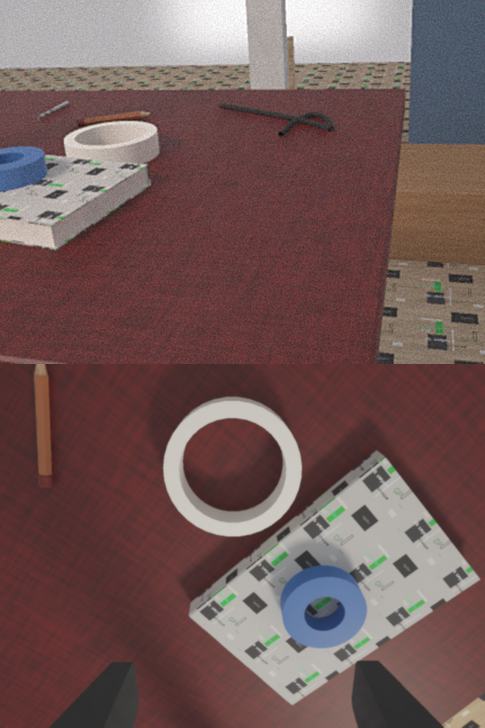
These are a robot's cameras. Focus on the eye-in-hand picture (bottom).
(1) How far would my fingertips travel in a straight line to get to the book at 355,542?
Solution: The separation between the fingertips and the book at 355,542 measures 23.3 centimeters.
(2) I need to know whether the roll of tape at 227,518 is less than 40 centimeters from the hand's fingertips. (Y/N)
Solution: Y.
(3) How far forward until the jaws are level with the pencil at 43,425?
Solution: In the gripper's forward direction, the gap from the tips to the pencil at 43,425 measures 21.8 centimeters.
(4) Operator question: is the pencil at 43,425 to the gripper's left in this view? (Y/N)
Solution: Y.
